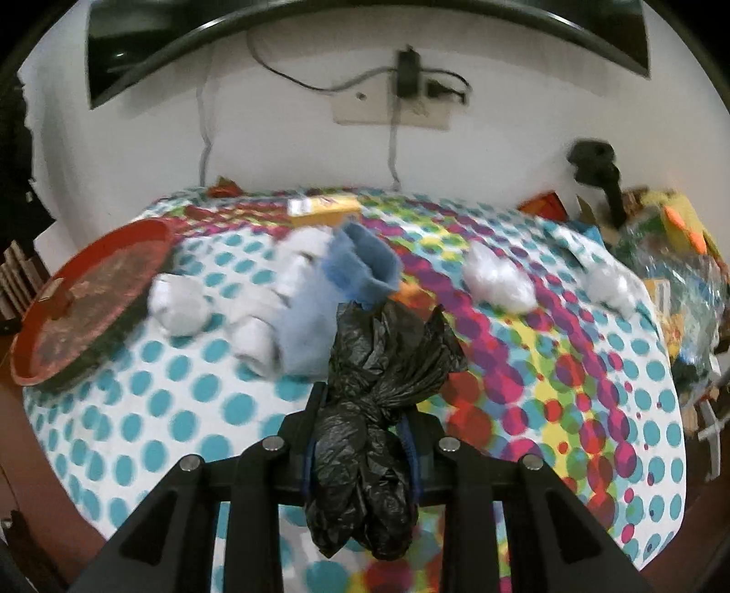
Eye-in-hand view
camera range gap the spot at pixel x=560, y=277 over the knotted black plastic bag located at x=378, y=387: 16.8 cm
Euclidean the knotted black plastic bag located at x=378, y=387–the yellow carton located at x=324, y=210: 26.1 cm
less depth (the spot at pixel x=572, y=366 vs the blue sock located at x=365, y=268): the blue sock located at x=365, y=268
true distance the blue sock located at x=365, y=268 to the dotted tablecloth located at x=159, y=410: 18.3 cm
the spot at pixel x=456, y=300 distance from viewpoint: 23.9 cm
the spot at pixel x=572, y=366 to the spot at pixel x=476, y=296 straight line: 10.7 cm
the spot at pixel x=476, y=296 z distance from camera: 23.0 cm
